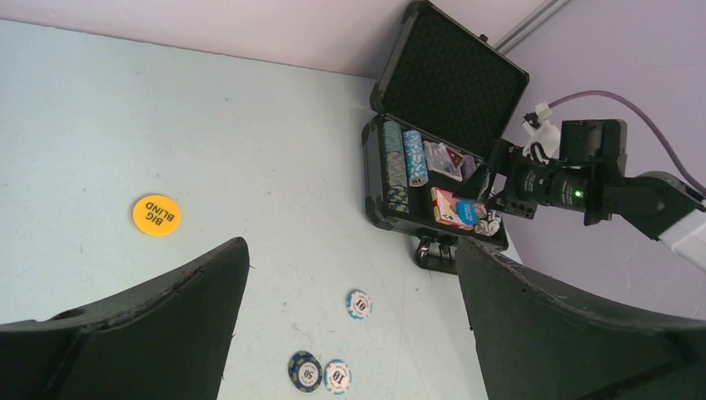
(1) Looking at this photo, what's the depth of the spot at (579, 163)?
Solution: About 44.8cm.
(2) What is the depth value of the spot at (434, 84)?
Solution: That's 69.3cm.
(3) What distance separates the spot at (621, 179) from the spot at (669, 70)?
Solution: Looks like 38.9cm.
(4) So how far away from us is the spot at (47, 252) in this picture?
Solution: The spot at (47, 252) sits about 34.4cm away.
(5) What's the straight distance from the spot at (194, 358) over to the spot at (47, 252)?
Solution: Close to 35.3cm.
